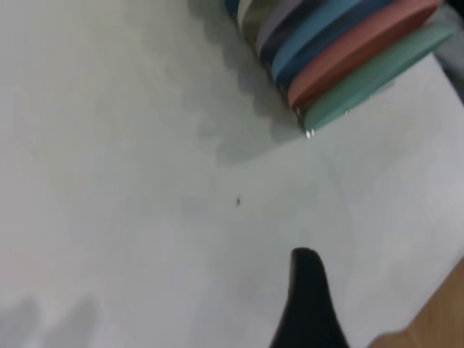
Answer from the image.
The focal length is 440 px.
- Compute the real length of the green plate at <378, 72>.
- I'd guess 0.190 m.
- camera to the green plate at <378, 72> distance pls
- Depth: 0.456 m.
